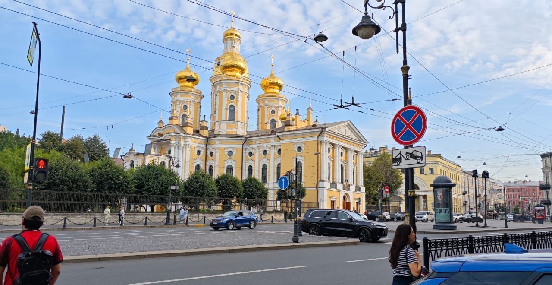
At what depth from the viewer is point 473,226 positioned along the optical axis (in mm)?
37219

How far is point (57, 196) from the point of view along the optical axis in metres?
33.9

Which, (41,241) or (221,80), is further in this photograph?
(221,80)

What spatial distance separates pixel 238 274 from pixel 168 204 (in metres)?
29.6

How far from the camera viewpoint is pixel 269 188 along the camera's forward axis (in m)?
65.8

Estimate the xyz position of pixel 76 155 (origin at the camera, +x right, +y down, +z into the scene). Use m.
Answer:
(-30.57, 1.95, 65.75)

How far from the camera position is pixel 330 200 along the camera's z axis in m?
60.9

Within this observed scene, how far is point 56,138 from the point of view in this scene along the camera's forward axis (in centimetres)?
6412

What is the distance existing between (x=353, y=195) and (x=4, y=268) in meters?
64.4

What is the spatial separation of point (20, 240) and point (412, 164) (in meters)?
5.58

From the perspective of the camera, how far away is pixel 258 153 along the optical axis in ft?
224

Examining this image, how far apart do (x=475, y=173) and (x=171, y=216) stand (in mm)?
28423

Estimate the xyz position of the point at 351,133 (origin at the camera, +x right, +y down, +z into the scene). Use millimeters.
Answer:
(11907, -1391, 67625)

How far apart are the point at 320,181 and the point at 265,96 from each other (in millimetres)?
22351

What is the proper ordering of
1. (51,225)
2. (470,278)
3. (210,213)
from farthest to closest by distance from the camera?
(210,213) > (51,225) > (470,278)

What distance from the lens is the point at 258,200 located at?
53094 mm

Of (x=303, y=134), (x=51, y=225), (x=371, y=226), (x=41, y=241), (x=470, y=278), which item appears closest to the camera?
(x=470, y=278)

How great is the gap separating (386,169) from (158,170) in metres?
44.6

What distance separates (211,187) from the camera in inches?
1977

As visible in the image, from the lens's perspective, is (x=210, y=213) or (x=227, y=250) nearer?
(x=227, y=250)

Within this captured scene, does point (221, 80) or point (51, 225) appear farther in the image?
point (221, 80)

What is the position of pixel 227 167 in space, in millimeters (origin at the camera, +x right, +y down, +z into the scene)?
(-7892, 3998, 69312)

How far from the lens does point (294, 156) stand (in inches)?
2514
